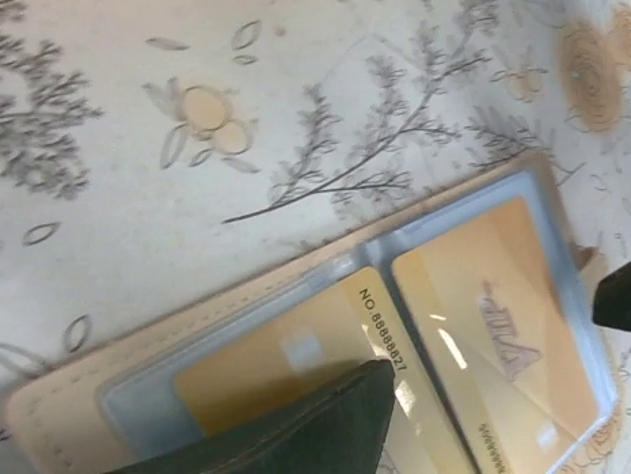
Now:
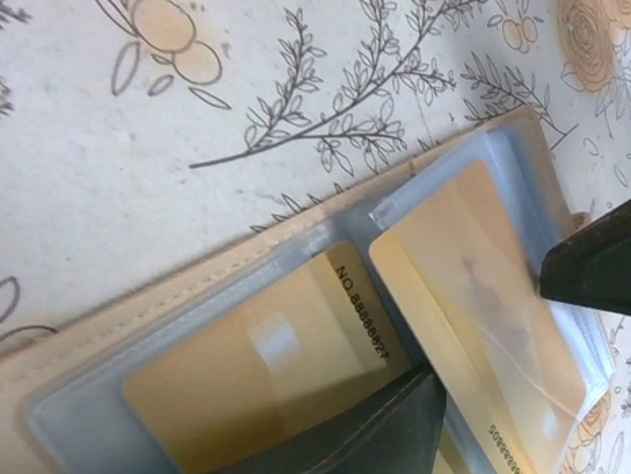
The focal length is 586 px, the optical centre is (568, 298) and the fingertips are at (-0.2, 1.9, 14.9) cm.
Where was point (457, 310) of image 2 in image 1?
[465, 328]
